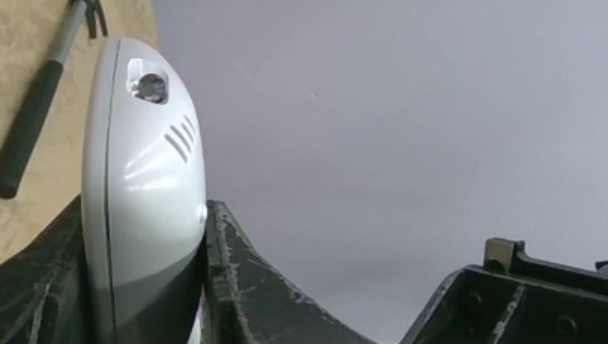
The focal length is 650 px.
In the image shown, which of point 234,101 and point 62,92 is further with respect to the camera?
point 234,101

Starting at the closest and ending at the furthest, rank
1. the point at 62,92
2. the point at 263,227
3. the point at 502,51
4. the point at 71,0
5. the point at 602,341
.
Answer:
the point at 602,341 → the point at 62,92 → the point at 71,0 → the point at 502,51 → the point at 263,227

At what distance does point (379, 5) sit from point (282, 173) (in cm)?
24.0

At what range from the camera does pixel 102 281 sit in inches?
4.07

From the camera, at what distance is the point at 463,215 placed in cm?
82.9

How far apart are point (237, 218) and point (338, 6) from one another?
301 millimetres

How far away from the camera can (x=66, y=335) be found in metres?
0.089

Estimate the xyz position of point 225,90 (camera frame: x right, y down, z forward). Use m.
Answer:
(-0.102, -0.104, 0.824)

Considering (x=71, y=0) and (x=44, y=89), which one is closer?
(x=44, y=89)

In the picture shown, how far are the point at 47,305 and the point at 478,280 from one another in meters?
0.199

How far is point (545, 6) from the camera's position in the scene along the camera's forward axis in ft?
2.528

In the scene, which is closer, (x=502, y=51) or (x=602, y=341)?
(x=602, y=341)

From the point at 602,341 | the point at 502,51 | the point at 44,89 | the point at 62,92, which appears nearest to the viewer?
the point at 602,341

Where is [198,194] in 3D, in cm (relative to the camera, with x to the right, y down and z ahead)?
(-1.8, 0.4, 10.8)

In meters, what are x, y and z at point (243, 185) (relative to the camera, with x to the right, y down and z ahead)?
(-0.081, 0.017, 0.850)

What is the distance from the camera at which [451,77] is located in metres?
0.796

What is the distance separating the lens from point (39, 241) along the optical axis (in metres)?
0.106

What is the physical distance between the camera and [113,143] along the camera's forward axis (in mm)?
95

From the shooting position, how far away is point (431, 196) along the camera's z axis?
2.717 ft

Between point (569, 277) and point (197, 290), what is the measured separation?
18.4 centimetres

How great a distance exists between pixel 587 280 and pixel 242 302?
0.659 feet

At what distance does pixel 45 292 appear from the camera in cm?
8.5

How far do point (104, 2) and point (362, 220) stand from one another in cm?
42.2
